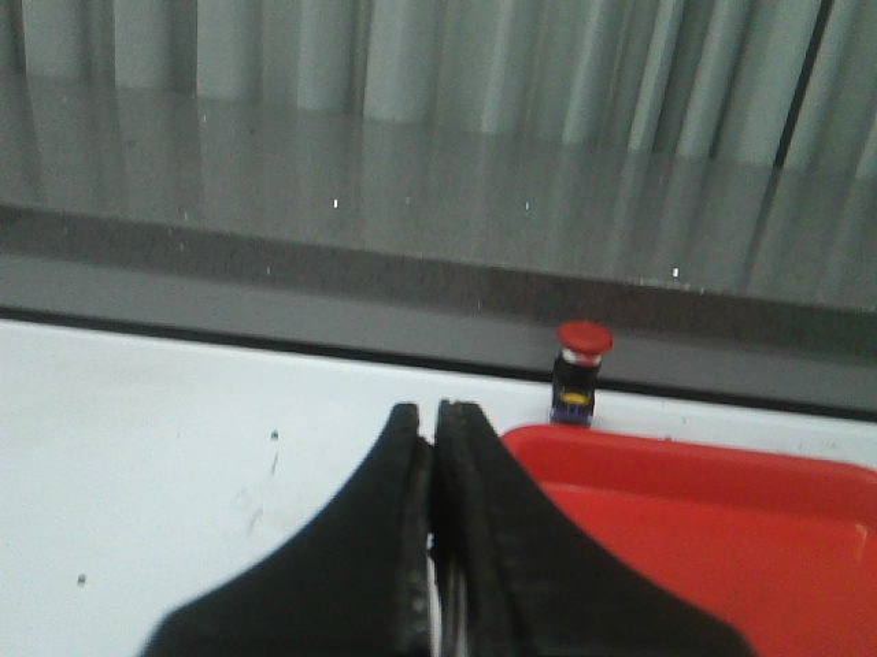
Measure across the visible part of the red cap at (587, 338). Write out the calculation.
Real size ≈ 3.6 cm
Edges: (559, 338), (611, 338)
Apparent size = 611 - 559 = 52 px
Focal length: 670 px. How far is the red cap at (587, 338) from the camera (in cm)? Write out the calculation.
Distance = focal length × real size / apparent size = 670 × 3.6 / 52 = 46.4 cm
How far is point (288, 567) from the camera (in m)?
0.07
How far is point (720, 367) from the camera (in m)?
0.55
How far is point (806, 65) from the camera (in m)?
1.07
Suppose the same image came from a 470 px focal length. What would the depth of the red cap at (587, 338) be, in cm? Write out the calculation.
Distance = focal length × real size / apparent size = 470 × 3.6 / 52 = 32.5 cm
